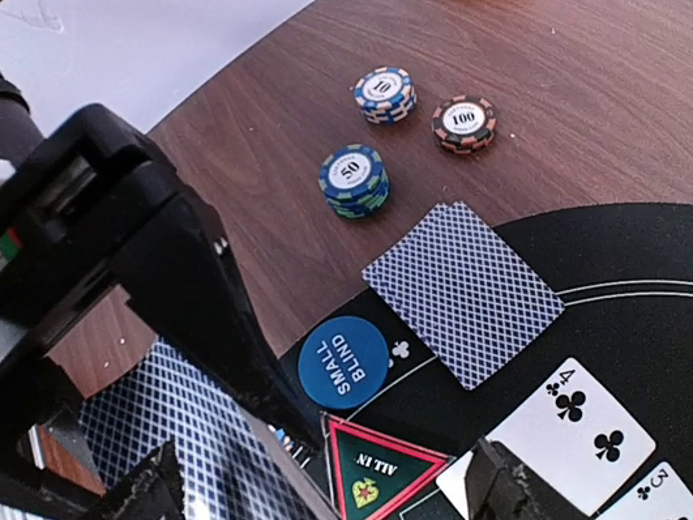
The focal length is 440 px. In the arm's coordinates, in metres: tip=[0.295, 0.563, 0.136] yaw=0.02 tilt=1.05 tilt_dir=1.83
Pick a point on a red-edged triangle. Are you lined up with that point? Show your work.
Red-edged triangle: at (376, 469)
Spot straight below the gripper: (328, 471)
Gap right in the image ≈ -0.021 m (as if seen from straight overhead; perspective puts the point's pixel right of the landing spot)
Gap up in the image ≈ 0.006 m
Image right, in the arm's axes = (cos(yaw), sin(yaw)) = (cos(0.02), sin(0.02)) = (1.000, 0.020)
Image up, in the arm's axes = (-sin(yaw), cos(yaw)) = (-0.020, 1.000)
Move = gap right * image right + gap up * image up = -0.021 * (1.000, 0.020) + 0.006 * (-0.020, 1.000) = (-0.021, 0.006) m
New position = tip + move = (0.295, 0.563) + (-0.021, 0.006) = (0.274, 0.569) m
Length of the move = sqrt((-0.021)^2 + 0.006^2) = 0.022 m
Lined up (within 0.02 m)? 0.022 >= 0.02, so no
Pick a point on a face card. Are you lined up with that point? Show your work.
Face card: at (570, 433)
Spot straight below the gripper: (328, 471)
Gap right in the image ≈ 0.070 m
Gap up in the image ≈ 0.010 m
Image right, in the arm's axes = (cos(yaw), sin(yaw)) = (cos(0.02), sin(0.02)) = (1.000, 0.020)
Image up, in the arm's axes = (-sin(yaw), cos(yaw)) = (-0.020, 1.000)
Move = gap right * image right + gap up * image up = 0.070 * (1.000, 0.020) + 0.010 * (-0.020, 1.000) = (0.070, 0.011) m
New position = tip + move = (0.295, 0.563) + (0.070, 0.011) = (0.365, 0.574) m
Length of the move = sqrt(0.070^2 + 0.011^2) = 0.071 m
Lined up (within 0.02 m)? 0.071 >= 0.02, so no
